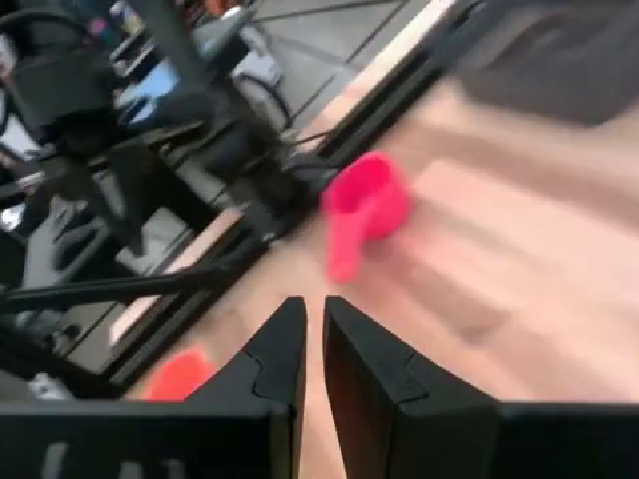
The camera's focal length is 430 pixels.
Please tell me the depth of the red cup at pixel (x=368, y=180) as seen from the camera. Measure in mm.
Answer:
452
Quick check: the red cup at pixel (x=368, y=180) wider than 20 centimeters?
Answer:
Nope
